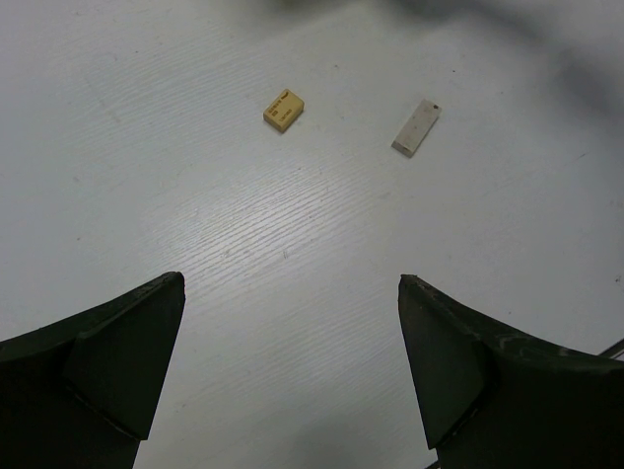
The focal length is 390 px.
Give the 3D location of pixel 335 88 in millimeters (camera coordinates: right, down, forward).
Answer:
(22, -138, 367)

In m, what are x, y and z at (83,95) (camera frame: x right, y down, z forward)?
(-0.206, -0.126, 0.343)

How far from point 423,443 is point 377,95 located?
1.005ft

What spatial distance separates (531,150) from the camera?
1.219ft

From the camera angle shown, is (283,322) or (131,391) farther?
(283,322)

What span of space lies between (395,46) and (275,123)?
0.148 metres

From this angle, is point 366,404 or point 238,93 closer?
point 366,404

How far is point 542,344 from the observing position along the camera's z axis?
0.269 feet

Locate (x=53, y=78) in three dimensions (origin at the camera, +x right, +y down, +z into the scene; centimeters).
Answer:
(-23.4, -14.1, 34.3)

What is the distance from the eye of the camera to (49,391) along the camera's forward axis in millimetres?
70

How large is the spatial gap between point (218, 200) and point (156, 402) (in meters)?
0.230

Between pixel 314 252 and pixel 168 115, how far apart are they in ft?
0.594

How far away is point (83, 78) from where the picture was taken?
346 millimetres

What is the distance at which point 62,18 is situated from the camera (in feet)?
1.169

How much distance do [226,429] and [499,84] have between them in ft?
1.313

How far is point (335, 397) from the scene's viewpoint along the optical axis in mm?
309

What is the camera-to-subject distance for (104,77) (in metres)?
0.348

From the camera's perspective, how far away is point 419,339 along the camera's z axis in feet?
0.400

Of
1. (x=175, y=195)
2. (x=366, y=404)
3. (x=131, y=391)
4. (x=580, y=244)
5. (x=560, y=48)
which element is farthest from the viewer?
(x=560, y=48)

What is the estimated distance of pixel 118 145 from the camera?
1.102ft

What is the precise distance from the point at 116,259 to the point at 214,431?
159 millimetres

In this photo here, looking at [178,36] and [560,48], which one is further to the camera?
[560,48]

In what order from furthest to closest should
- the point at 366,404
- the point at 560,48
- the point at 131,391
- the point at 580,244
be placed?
the point at 560,48, the point at 580,244, the point at 366,404, the point at 131,391
